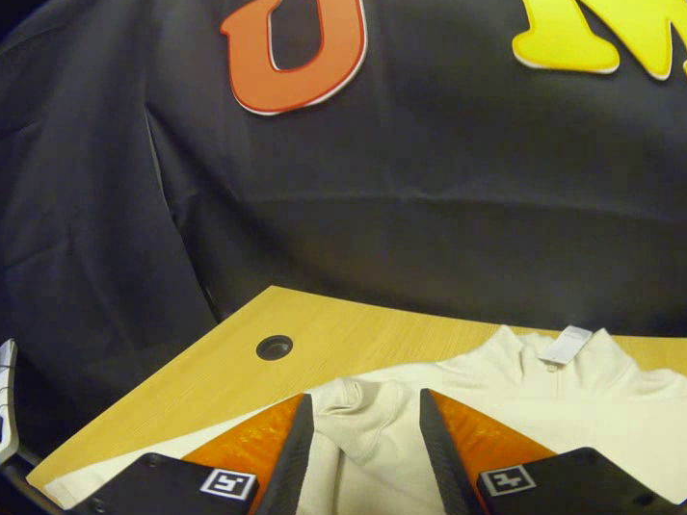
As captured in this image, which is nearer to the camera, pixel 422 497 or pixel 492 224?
pixel 422 497

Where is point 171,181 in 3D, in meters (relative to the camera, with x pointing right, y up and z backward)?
(-0.404, 0.202, -0.620)

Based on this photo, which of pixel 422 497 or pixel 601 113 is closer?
pixel 422 497

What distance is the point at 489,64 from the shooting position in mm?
247

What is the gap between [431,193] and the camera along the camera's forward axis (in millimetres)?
358

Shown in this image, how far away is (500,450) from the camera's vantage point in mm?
74

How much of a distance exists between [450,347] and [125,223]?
709mm

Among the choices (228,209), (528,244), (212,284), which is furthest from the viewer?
(212,284)

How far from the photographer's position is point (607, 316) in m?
0.282

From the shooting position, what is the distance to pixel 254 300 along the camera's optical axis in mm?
559

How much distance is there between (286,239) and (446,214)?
28.7 cm

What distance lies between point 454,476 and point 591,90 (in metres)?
0.375

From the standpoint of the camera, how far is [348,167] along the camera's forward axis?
406mm

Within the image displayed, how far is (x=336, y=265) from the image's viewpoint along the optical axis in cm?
49.7

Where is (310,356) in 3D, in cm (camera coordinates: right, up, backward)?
(-4.5, -14.8, -38.7)

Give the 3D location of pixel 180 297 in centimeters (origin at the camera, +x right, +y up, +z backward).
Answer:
(-39.9, -10.8, -67.4)

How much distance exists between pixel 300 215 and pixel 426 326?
27.7 cm

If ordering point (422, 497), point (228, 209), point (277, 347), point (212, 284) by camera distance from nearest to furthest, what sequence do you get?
point (422, 497), point (277, 347), point (228, 209), point (212, 284)

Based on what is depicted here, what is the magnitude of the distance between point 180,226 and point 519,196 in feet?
2.250

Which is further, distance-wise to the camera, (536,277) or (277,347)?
(277,347)

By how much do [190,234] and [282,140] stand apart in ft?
1.256

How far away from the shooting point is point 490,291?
14.55 inches

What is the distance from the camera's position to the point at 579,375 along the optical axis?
0.238 metres
